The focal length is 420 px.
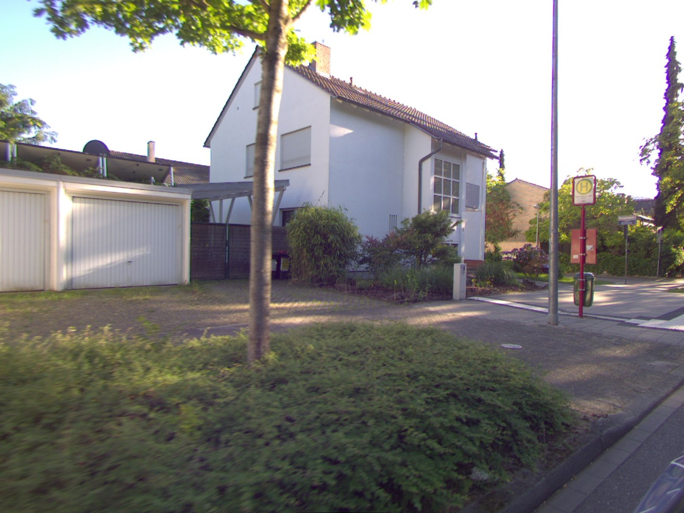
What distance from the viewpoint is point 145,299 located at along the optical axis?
29.1ft

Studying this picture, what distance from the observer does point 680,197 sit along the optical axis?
96.4 ft

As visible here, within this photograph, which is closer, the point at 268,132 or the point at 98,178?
the point at 268,132

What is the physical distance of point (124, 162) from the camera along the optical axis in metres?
11.0

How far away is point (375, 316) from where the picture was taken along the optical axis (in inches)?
322

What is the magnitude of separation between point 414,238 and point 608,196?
2157 centimetres

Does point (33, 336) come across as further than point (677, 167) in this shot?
No

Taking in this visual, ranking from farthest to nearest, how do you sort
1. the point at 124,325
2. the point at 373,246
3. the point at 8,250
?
the point at 373,246
the point at 8,250
the point at 124,325

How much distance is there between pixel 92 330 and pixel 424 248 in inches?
423

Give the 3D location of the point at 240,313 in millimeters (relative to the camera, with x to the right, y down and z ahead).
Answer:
(-1880, 1033, 7935)

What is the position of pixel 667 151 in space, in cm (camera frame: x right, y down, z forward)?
(2268, -706, 2936)

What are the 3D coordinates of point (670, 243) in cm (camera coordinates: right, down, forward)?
(2033, -80, 2612)

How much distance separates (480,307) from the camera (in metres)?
9.85

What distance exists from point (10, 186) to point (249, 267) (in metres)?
6.63

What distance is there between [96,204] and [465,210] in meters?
13.9

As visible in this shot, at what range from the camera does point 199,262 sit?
42.0 feet

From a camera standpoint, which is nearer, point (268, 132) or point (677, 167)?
point (268, 132)

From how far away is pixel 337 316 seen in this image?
8.06m

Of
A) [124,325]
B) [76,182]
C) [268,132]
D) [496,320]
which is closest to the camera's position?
[268,132]

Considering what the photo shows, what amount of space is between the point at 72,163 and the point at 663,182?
34.2 m

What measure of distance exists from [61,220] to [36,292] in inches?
64.1

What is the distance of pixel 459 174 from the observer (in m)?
18.3

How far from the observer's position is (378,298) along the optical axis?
34.6 feet
